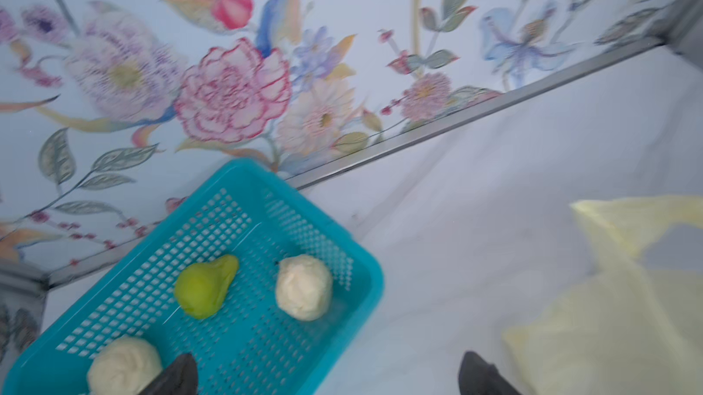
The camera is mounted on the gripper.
**Question:** Range to the teal basket in millimeters? Leave out the unit.
**Answer:** 338

**Question:** Compute the depth of the green pear @ (206, 287) in camera coordinates. (Unit: millimeters) Leave out the unit.
**Answer:** 367

**Question:** Can I get the width of the green pear @ (206, 287) in millimeters? Leave out the unit.
**Answer:** 63

**Question:** Quick one: depth of the cream pear @ (303, 287) in millimeters? Leave out the unit.
**Answer:** 333

**Question:** The cream pear @ (303, 287) less wide than 50 mm? Write 1 for yes and 0 for no.
**Answer:** 0

